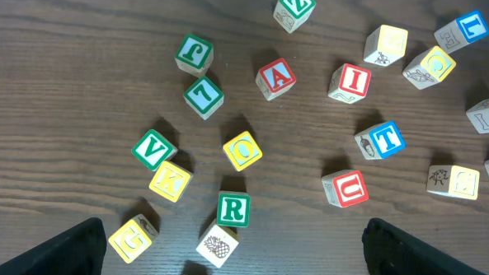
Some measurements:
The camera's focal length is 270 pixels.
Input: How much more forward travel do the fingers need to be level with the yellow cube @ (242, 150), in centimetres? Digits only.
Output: 15.8
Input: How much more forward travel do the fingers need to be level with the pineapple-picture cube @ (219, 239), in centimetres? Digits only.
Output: 11.3
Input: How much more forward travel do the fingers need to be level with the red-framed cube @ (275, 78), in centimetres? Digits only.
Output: 19.8
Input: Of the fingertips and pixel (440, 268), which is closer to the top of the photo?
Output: the fingertips
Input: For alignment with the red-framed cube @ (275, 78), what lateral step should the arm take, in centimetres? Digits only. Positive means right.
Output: 4.3
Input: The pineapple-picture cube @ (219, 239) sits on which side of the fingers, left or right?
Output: left
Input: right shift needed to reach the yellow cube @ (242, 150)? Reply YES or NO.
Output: YES
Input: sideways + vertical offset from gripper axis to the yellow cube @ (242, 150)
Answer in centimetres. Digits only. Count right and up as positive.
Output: [1.0, -5.2]
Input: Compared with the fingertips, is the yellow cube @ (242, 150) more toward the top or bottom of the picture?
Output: top
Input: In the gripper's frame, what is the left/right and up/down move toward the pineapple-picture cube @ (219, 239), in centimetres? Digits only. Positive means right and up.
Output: [-1.1, -12.1]
